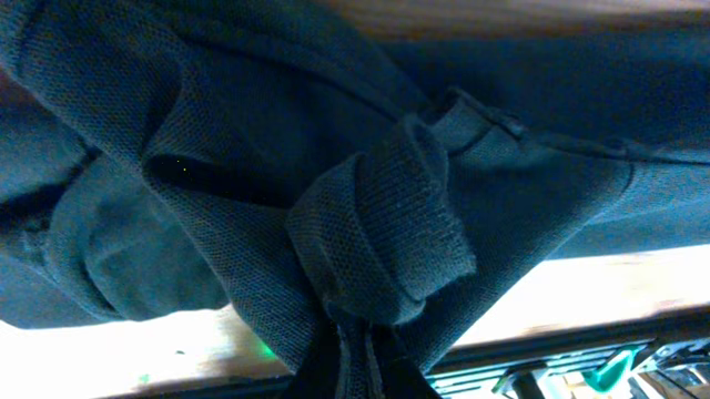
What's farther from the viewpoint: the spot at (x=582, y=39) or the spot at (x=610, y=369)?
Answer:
The spot at (x=610, y=369) is more distant.
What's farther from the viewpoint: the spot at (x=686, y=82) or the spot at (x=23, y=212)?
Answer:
The spot at (x=686, y=82) is more distant.
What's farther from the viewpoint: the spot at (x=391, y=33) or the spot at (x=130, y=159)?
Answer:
The spot at (x=391, y=33) is more distant.
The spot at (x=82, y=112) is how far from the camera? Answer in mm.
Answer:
It's 97 mm away.
